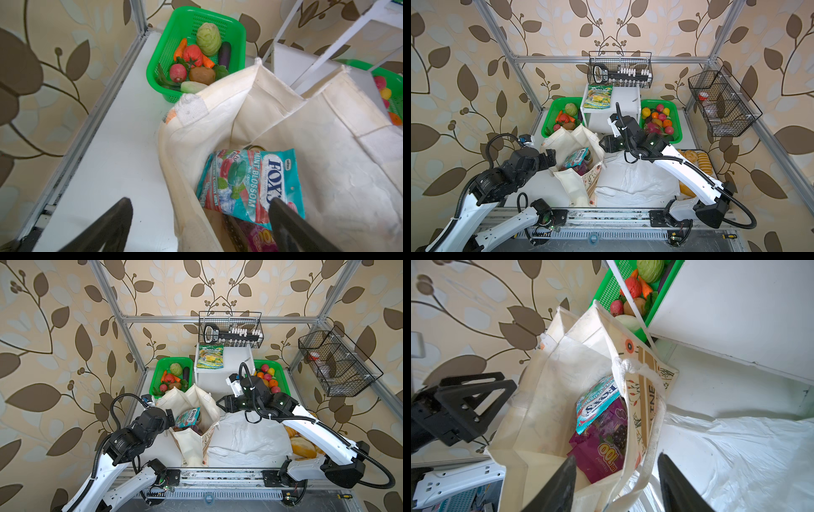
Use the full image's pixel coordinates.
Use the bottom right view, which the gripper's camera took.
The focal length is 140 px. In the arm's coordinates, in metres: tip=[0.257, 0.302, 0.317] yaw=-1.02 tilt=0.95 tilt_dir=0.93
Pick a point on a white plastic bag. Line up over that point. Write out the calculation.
White plastic bag: pixel (738, 456)
Spot straight below the gripper: (650, 454)
Error right in the picture ≈ 0.123 m
Error up in the picture ≈ -0.014 m
Picture right, in the arm's axes = (cos(yaw), sin(yaw)) = (cos(-1.02), sin(-1.02)) = (0.523, -0.852)
Picture up, in the arm's axes = (-sin(yaw), cos(yaw)) = (0.852, 0.523)
Move = error right × picture right + error up × picture up = 0.123 × (0.523, -0.852) + (-0.014) × (0.852, 0.523) = (0.052, -0.112) m
New position = tip + move = (0.257, 0.302) + (0.052, -0.112) = (0.309, 0.190) m
Length of the move = √(0.052² + (-0.112)²) = 0.123 m
Lined up before the move (within 0.02 m)? 0.123 ≥ 0.02, so no
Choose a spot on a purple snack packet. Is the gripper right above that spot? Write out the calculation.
Purple snack packet: pixel (602, 445)
Spot straight below the gripper: (650, 454)
Error right in the picture ≈ -0.125 m
Error up in the picture ≈ 0.008 m
Picture right, in the arm's axes = (cos(yaw), sin(yaw)) = (cos(-1.02), sin(-1.02)) = (0.523, -0.852)
Picture up, in the arm's axes = (-sin(yaw), cos(yaw)) = (0.852, 0.523)
Move = error right × picture right + error up × picture up = -0.125 × (0.523, -0.852) + 0.008 × (0.852, 0.523) = (-0.059, 0.111) m
New position = tip + move = (0.257, 0.302) + (-0.059, 0.111) = (0.198, 0.413) m
Length of the move = √((-0.059)² + 0.111²) = 0.126 m
Lined up (within 0.02 m)? 0.126 ≥ 0.02, so no
